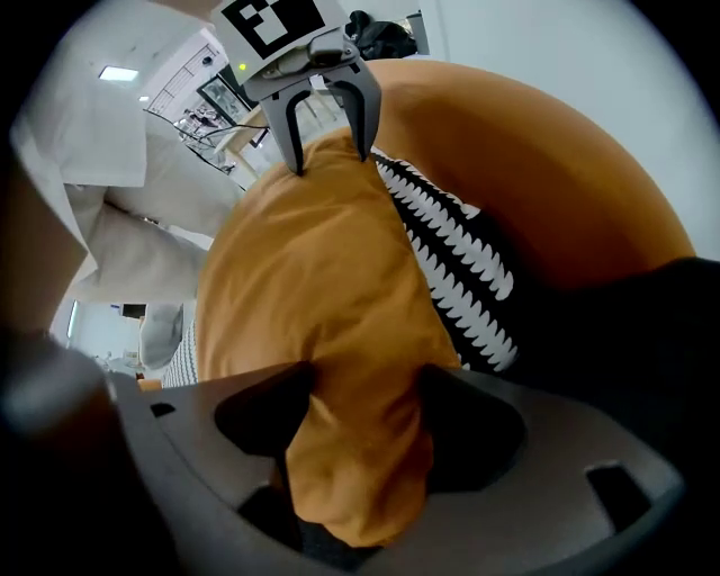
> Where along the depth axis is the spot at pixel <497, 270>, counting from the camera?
0.206 meters.
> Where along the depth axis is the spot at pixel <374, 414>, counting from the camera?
0.082 meters.
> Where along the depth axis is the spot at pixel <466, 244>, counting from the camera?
0.228 meters.
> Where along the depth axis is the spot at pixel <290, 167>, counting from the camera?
0.166 meters.
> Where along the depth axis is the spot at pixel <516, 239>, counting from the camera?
0.187 meters.
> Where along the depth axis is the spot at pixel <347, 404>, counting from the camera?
0.084 meters.
